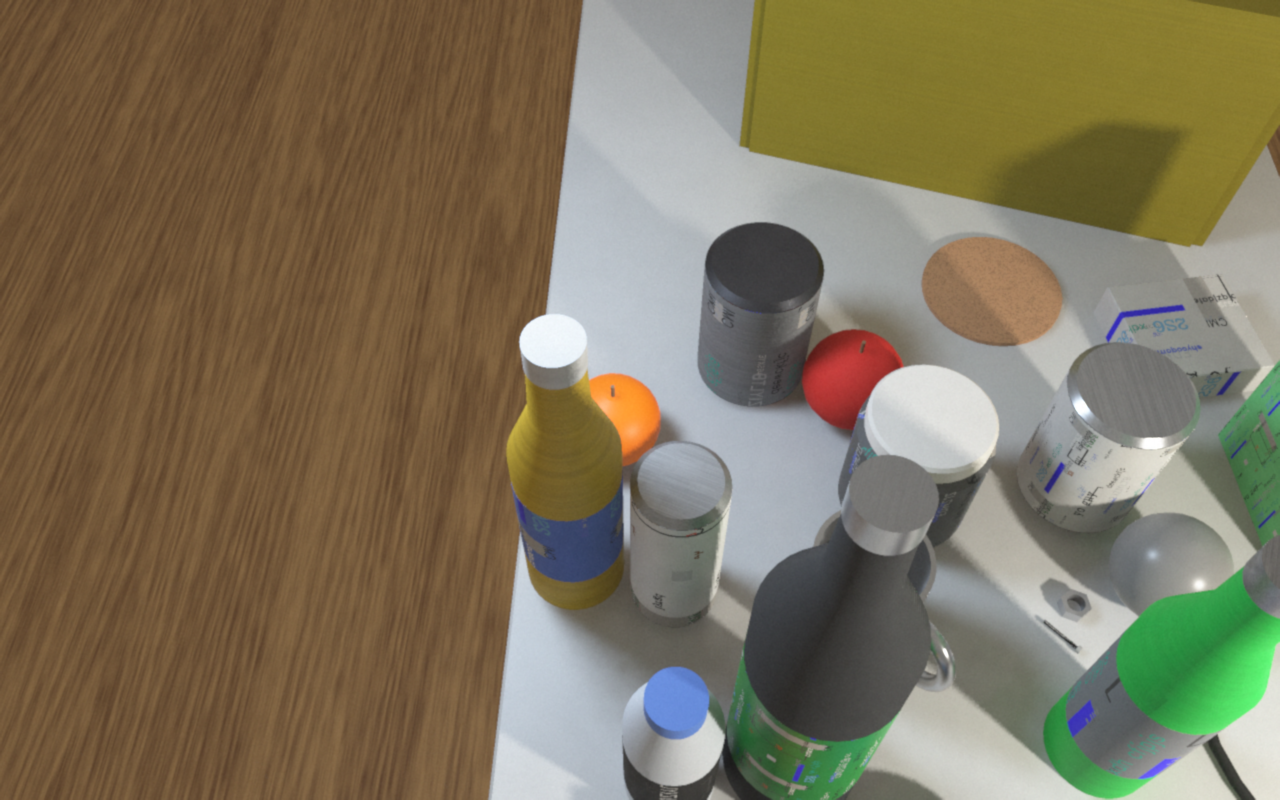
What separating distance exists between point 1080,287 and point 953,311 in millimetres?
102

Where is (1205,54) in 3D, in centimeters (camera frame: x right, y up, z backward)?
(36.3, 22.2, -70.6)

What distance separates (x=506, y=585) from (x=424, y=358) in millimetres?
415

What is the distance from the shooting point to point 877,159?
0.856 metres

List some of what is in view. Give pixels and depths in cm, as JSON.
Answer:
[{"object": "can", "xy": [758, 312], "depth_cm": 66.2}, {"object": "nut", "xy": [1079, 600], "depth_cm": 66.8}]

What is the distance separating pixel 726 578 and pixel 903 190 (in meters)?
0.367

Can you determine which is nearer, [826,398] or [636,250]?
[826,398]

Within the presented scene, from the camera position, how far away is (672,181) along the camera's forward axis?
0.871 meters

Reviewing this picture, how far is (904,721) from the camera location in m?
0.630

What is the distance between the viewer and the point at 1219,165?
0.769 m

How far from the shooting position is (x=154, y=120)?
2.025m

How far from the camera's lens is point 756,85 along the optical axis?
0.834 m

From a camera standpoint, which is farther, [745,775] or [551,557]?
[551,557]

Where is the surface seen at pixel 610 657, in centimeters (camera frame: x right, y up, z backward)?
(-1.7, -15.2, -65.1)

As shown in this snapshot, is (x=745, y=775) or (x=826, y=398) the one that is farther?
(x=826, y=398)

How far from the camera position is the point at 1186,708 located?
0.493m

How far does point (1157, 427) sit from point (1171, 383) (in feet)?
0.111

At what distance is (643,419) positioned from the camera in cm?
68.8
